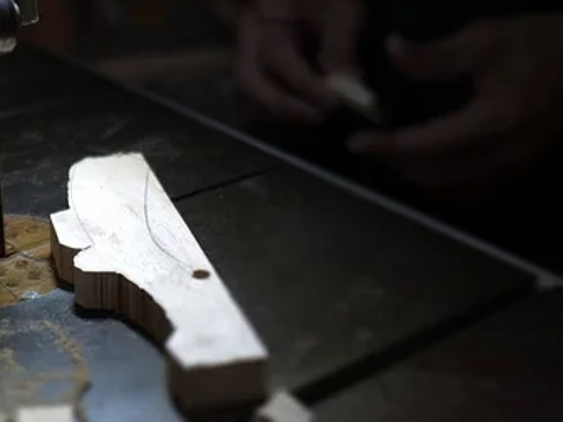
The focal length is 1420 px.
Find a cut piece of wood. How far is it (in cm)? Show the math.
Location: (158, 282)
Edges: (74, 164), (248, 402)
Span in the image = sqrt((248 - 74)^2 + (402 - 164)^2) = 295 px
Physical span: about 15.0 cm
Distance = focal length * physical span / span in the image = 1420 * 15.0 / 295 = 72.2 cm
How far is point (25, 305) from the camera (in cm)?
73.7
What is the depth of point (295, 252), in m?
0.785
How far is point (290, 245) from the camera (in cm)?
79.1
